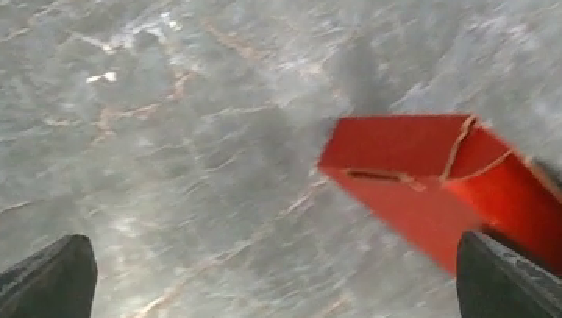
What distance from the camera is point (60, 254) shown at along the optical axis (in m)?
0.13

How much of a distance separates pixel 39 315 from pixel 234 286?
149 millimetres

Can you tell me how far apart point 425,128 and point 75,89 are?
121 mm

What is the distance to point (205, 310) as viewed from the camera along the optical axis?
0.843 ft

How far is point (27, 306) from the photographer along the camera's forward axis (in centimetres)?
11.3

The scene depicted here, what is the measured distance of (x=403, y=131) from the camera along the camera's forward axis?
242 millimetres

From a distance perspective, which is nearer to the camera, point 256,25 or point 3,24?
point 3,24

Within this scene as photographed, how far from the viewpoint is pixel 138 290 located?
24.4 centimetres

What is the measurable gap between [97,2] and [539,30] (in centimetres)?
22.8

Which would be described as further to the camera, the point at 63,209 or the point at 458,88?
the point at 458,88

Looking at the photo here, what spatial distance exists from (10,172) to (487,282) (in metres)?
0.16

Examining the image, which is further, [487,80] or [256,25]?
[487,80]

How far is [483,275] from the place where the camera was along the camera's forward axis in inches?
5.26

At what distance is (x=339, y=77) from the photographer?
0.29 metres

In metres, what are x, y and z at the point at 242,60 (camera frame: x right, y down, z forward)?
(-0.015, -0.038, 0.263)

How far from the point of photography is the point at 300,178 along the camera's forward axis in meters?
0.28

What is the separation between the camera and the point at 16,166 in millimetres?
222

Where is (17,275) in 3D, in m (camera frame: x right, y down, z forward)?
(-0.046, 0.020, 0.118)

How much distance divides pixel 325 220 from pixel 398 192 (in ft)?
0.15

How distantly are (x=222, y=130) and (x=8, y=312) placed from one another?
6.30 inches

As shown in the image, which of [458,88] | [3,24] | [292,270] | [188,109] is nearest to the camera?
[3,24]

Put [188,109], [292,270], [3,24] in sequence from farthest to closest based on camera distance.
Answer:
[292,270], [188,109], [3,24]

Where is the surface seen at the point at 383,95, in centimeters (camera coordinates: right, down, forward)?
(4.5, -2.8, 29.8)
